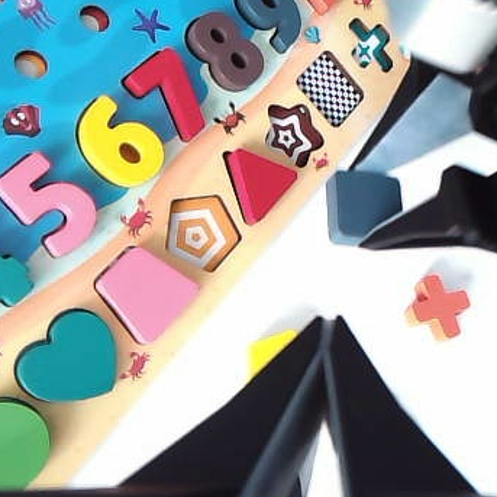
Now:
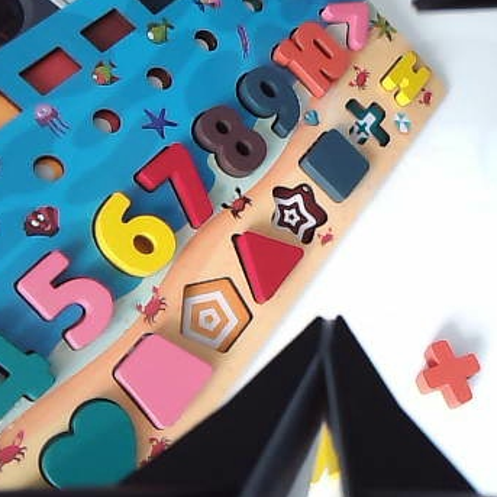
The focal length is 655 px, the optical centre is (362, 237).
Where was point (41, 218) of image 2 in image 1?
[21, 116]
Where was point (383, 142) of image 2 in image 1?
[385, 68]
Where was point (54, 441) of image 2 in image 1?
[30, 348]
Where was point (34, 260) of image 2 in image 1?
[12, 160]
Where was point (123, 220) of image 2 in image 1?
[109, 126]
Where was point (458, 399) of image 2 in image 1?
[446, 333]
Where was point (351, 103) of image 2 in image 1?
[354, 23]
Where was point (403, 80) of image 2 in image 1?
hidden
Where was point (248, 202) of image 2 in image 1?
[242, 118]
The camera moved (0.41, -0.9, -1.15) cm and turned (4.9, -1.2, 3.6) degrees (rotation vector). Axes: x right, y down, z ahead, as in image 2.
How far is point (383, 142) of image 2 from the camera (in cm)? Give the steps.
Match in image 1: (385, 68)
Lens distortion: small
With the camera's turn undone = (385, 68) rotated by (-4.9, 1.2, -3.6) degrees = (389, 125)
Parallax in y = 125 - 142 = -17 px
Pixels from centre = 125 - 237 = -112 px
Depth = (focal length * move down - pixels from centre * move ahead) / parallax = (655 * (-0.9) - (-112) * (-1.15)) / (-17) = (-589.5 - 128.8) / (-17) = -718.3 / (-17) = 42.3 cm
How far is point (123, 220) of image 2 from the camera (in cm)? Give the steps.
Match in image 1: (109, 126)
Lens distortion: small
With the camera's turn undone = (109, 126) rotated by (-4.9, 1.2, -3.6) degrees = (122, 199)
Parallax in y = 199 - 220 = -21 px
Pixels from centre = 199 - 237 = -38 px
Depth = (focal length * move down - pixels from centre * move ahead) / parallax = (655 * (-0.9) - (-38) * (-1.15)) / (-21) = (-589.5 - 43.7) / (-21) = -633.2 / (-21) = 30.2 cm
